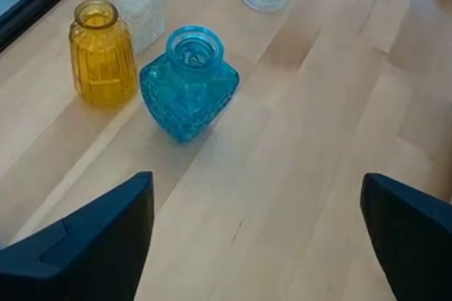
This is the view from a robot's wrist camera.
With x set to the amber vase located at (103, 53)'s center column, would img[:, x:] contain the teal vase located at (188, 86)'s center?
yes
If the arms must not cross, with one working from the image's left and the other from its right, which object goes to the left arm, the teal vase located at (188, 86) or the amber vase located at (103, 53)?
the amber vase
